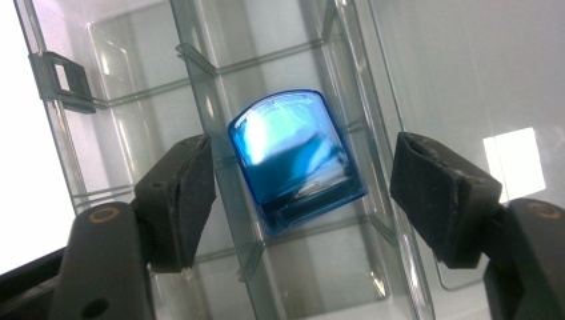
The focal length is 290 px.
Could you tell me whether the small translucent blue rounded case would fit into a gap 7 centimeters wide? True or false?
true
What is the distance between the camera and the small translucent blue rounded case? In cm, please. Just the number.
13.5
